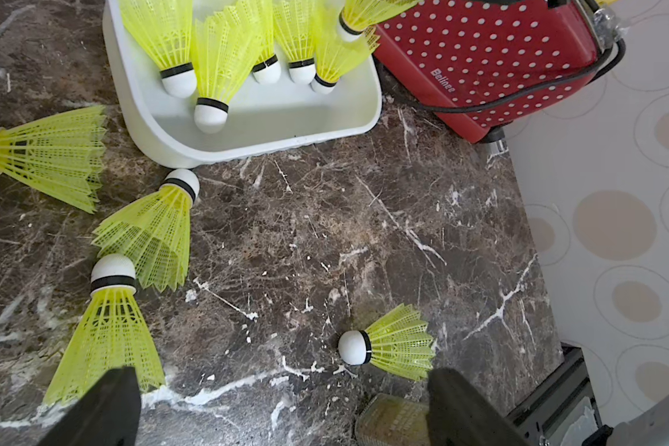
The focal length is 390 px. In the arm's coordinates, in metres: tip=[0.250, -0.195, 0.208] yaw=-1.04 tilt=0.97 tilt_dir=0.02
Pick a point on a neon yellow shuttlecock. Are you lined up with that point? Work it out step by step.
Neon yellow shuttlecock: at (146, 233)
Where the gripper would land if it went straight down: (122, 346)
Offset right in the picture ≈ 0.009 m
Offset up in the picture ≈ 0.061 m
Picture right, in the arm's axes = (cos(yaw), sin(yaw)) = (cos(-1.04), sin(-1.04)) = (0.506, -0.862)
Picture up, in the arm's axes = (-sin(yaw), cos(yaw)) = (0.862, 0.506)
Move = offset right * picture right + offset up * picture up = 0.009 * (0.506, -0.862) + 0.061 * (0.862, 0.506) = (0.057, 0.023) m
New position = tip + move = (0.250, -0.195) + (0.057, 0.023) = (0.307, -0.172) m
Distance to move = sqrt(0.057^2 + 0.023^2) = 0.061 m
Lined up (within 0.02 m)? 0.061 >= 0.02, so no
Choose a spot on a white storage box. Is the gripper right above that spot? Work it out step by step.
White storage box: at (280, 116)
Where the gripper would land if it went straight down: (122, 346)
Offset right in the picture ≈ 0.138 m
Offset up in the picture ≈ 0.188 m
Picture right, in the arm's axes = (cos(yaw), sin(yaw)) = (cos(-1.04), sin(-1.04)) = (0.506, -0.862)
Picture up, in the arm's axes = (-sin(yaw), cos(yaw)) = (0.862, 0.506)
Move = offset right * picture right + offset up * picture up = 0.138 * (0.506, -0.862) + 0.188 * (0.862, 0.506) = (0.232, -0.024) m
New position = tip + move = (0.250, -0.195) + (0.232, -0.024) = (0.482, -0.219) m
Distance to move = sqrt(0.232^2 + (-0.024)^2) = 0.233 m
Lined up (within 0.02 m)? 0.233 >= 0.02, so no
